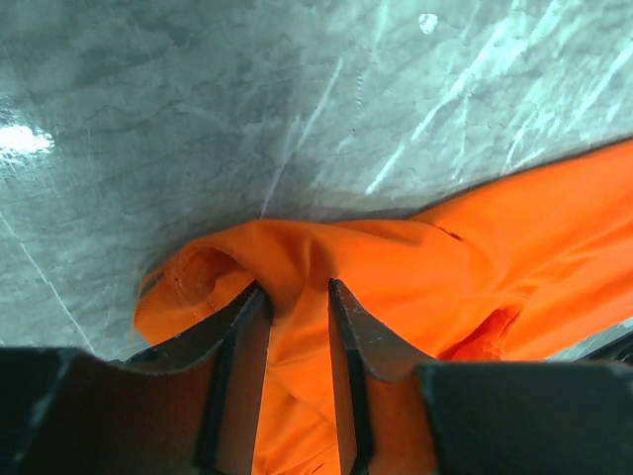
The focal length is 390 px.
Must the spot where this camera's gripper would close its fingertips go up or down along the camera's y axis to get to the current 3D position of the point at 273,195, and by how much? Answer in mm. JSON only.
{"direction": "up", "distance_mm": 34}

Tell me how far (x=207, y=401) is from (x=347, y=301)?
0.193 ft

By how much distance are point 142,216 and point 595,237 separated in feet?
0.933

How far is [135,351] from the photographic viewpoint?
0.530ft

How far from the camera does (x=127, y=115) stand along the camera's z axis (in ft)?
0.351

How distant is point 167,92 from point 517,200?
0.181 m

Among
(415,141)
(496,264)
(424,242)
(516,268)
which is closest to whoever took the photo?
(415,141)

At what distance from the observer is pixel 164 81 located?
0.106 metres

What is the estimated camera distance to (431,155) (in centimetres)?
16.9

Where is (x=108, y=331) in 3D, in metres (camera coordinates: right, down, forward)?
(-0.080, 0.035, 0.149)

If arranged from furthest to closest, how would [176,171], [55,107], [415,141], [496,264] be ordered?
1. [496,264]
2. [415,141]
3. [176,171]
4. [55,107]

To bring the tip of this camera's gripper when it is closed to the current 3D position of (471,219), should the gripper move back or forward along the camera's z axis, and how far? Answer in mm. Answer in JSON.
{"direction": "forward", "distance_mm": 45}

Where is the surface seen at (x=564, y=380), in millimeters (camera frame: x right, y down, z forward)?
(21, 12, 32)

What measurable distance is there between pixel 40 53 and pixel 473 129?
0.514 ft

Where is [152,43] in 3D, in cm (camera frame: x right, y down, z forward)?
(-4.2, -5.1, 9.9)

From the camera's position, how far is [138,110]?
10.8 centimetres

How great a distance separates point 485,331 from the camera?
277 mm

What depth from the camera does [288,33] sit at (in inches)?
4.43

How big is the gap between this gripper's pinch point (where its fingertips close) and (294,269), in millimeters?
7

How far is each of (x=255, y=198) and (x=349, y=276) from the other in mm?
53

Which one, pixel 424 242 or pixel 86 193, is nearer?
pixel 86 193

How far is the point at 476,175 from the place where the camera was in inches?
7.51

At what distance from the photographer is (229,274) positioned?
149 millimetres

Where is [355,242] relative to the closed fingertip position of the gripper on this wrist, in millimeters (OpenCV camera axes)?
(23, -16, 11)

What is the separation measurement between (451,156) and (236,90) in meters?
0.104

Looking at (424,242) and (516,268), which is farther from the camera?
(516,268)

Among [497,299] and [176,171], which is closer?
[176,171]
